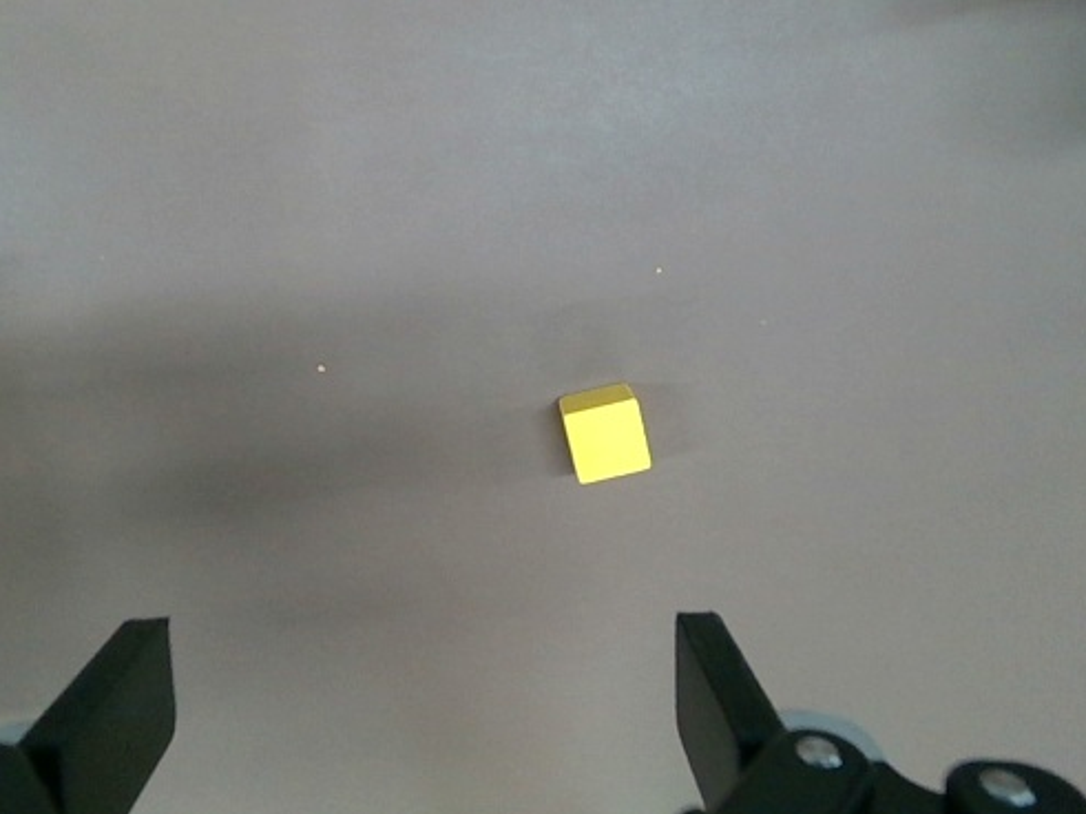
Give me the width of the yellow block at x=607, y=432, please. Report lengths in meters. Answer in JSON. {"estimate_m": 0.052}
